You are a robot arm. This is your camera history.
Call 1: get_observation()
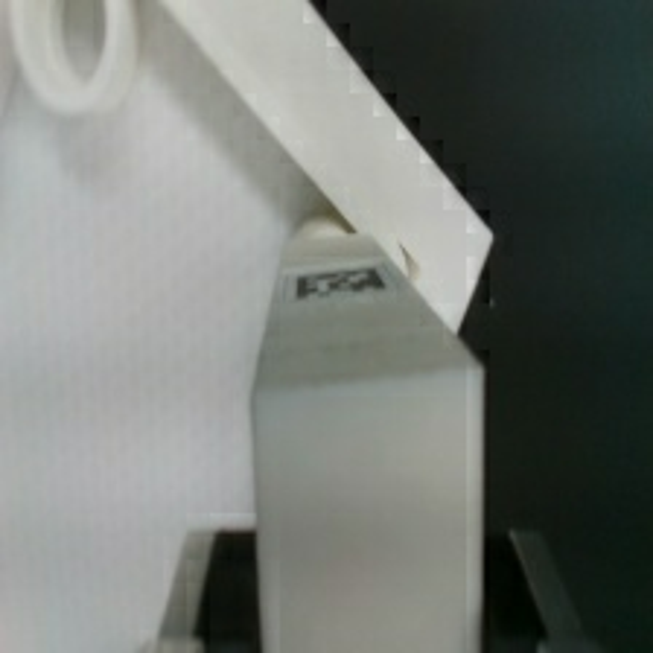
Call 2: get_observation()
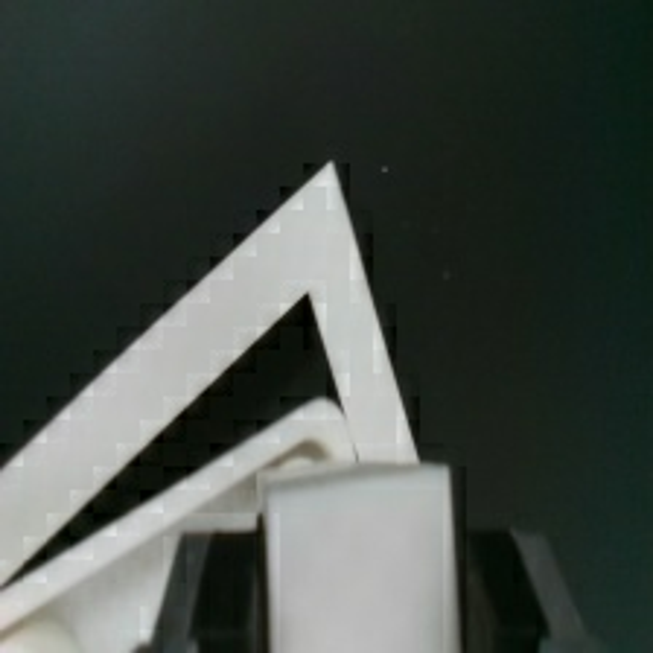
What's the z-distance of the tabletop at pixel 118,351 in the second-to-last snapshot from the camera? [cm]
19.1 centimetres.
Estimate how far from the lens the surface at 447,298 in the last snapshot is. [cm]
20.5 centimetres.
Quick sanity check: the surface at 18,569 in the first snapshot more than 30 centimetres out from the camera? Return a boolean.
False
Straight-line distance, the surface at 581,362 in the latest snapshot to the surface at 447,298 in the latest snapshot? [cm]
6.4 centimetres.
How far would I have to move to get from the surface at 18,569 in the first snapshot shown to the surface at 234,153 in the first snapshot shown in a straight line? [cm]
13.7 centimetres.
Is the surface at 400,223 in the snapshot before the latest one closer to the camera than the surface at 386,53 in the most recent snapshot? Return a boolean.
True
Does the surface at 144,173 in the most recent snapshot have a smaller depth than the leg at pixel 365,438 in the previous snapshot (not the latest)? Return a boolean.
False
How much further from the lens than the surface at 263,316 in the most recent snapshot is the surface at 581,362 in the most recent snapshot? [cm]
3.6 centimetres.
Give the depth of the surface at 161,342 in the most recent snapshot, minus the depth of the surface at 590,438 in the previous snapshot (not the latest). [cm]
-5.2 centimetres.
